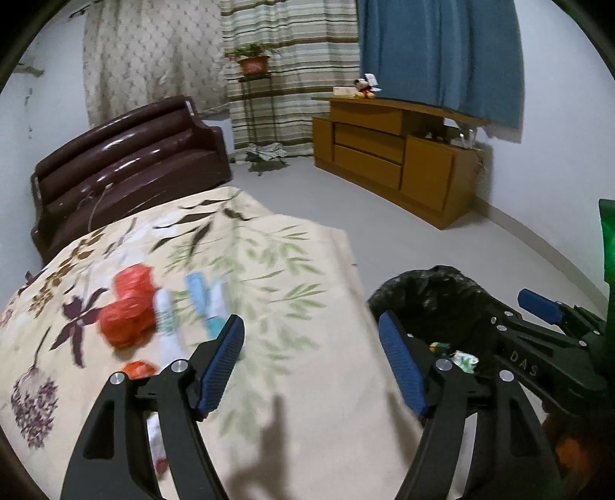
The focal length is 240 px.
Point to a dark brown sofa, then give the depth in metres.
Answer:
(126, 162), 1.522 metres

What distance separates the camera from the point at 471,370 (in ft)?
0.94

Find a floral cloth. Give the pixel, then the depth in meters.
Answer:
(268, 269), 0.234 meters

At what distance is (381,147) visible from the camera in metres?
1.36

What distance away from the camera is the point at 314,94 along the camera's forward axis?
6.265 ft

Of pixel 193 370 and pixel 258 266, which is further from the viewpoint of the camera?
pixel 258 266

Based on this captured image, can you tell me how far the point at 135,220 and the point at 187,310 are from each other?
0.34 metres

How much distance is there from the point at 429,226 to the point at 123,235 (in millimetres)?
1447

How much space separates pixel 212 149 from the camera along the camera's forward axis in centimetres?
178.7

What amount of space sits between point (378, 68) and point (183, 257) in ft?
7.00

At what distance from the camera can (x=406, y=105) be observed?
3.346 feet

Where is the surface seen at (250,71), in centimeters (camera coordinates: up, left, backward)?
(159.7, 51.5, -149.7)

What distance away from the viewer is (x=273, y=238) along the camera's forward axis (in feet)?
0.90

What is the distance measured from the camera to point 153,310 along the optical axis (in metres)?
0.18

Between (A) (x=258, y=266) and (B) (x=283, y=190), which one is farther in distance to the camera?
(B) (x=283, y=190)

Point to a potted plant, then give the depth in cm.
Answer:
[251, 61], 143.3 cm

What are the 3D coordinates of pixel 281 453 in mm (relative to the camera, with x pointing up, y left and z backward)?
(-121, 18, -109)

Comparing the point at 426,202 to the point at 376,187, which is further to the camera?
the point at 376,187

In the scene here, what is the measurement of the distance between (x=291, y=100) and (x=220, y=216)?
2195 mm

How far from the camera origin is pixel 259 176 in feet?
6.72
